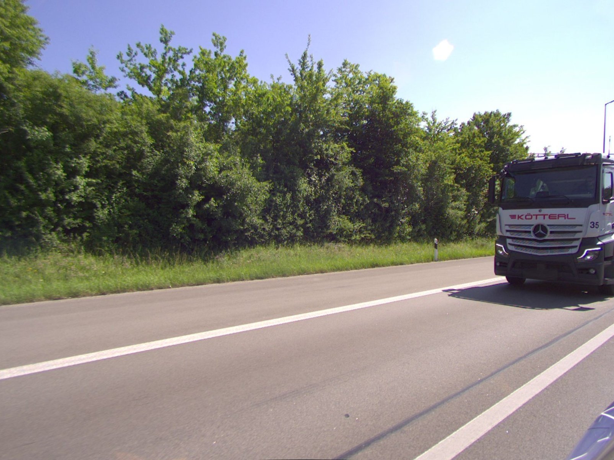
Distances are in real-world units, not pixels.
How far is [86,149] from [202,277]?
583 centimetres

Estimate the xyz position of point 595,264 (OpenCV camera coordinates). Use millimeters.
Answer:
(6239, 723, 8251)

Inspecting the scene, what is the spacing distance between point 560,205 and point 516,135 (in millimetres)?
28118

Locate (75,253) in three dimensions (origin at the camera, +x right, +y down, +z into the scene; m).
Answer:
(-6.95, 0.69, 11.46)

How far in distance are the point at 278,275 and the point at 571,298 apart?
7.57 m

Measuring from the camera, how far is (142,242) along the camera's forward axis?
13.0 m

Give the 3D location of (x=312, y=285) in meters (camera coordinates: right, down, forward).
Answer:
(0.14, 1.39, 9.93)

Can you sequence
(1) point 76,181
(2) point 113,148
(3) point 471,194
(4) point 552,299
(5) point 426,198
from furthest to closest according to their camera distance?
(3) point 471,194 > (5) point 426,198 > (2) point 113,148 > (1) point 76,181 > (4) point 552,299

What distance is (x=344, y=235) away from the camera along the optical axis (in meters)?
19.2

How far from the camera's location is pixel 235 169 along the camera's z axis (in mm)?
14045

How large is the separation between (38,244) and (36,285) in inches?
133

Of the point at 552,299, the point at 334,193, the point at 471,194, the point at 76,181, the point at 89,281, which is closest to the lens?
the point at 552,299

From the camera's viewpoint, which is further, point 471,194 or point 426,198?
point 471,194

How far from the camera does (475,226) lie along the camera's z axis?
2747 centimetres

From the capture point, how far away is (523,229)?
30.8ft

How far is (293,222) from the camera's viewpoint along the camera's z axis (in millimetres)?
17615

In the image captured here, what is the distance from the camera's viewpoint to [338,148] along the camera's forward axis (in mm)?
19671

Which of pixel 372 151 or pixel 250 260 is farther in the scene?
pixel 372 151

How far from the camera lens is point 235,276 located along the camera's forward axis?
434 inches

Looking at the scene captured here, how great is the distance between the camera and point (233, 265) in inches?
498

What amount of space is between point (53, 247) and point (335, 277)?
27.5 feet

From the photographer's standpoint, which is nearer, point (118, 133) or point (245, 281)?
point (245, 281)

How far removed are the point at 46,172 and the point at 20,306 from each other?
5.49 metres
